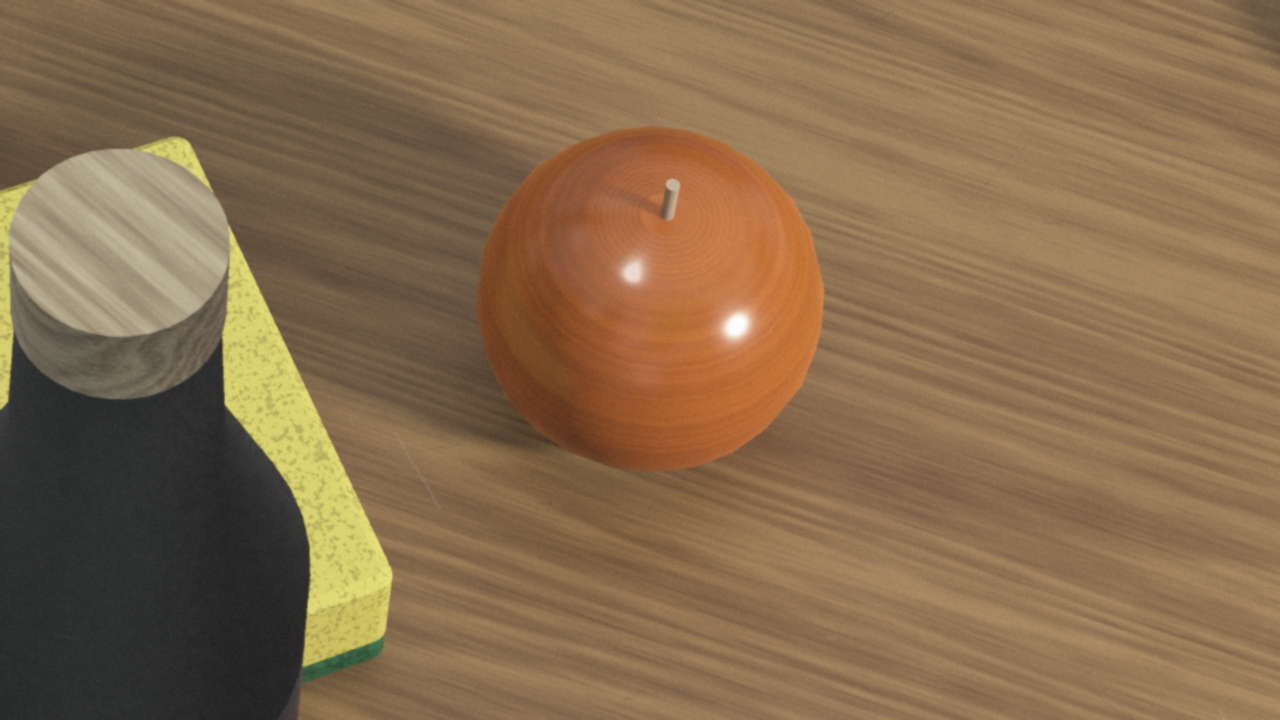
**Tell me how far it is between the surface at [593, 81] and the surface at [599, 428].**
approx. 4.1 in

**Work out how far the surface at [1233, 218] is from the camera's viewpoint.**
approx. 37.7 in

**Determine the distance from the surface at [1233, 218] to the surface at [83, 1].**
approx. 9.1 in

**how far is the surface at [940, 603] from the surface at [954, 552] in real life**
approx. 0.4 in

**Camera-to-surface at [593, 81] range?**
approx. 37.8 in

